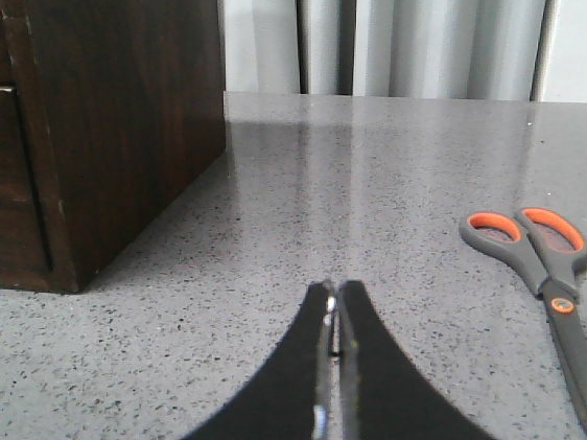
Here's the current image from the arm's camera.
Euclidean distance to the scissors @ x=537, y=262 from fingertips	22.2 cm
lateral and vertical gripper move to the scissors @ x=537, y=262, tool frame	right by 12.0 cm / down by 8.3 cm
